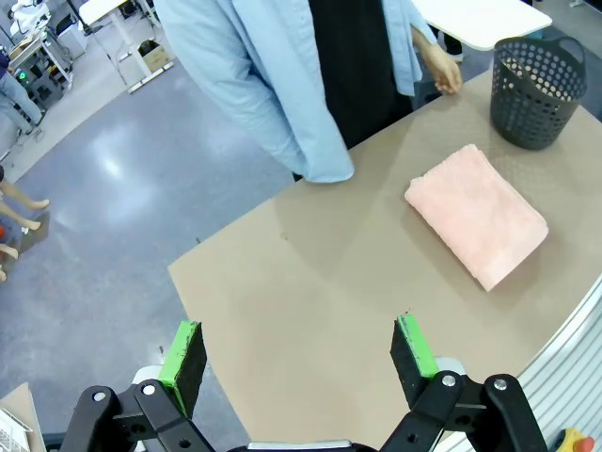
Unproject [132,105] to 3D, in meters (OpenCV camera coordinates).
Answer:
(-1.460, -1.093, 2.580)

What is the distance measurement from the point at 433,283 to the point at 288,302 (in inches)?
10.76

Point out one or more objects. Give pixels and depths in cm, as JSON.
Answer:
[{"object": "towel", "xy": [477, 213], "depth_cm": 57.3}]

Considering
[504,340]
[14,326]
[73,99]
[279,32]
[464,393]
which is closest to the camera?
[464,393]

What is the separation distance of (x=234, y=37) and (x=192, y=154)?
1736 millimetres

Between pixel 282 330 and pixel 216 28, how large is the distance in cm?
52.9

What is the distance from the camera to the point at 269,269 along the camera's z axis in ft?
2.19

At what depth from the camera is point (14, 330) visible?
5.670ft

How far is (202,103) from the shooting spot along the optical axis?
2357 millimetres

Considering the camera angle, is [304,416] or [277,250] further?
[277,250]

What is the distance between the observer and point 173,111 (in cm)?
238.6

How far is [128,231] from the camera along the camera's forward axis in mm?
1909

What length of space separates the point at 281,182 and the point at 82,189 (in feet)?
5.17

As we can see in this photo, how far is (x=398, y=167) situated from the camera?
0.73m

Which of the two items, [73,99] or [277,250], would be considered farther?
[73,99]

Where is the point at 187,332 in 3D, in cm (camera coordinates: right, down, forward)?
(-4.3, 3.8, 12.1)

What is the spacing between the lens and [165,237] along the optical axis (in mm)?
1832

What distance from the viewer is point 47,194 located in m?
2.29
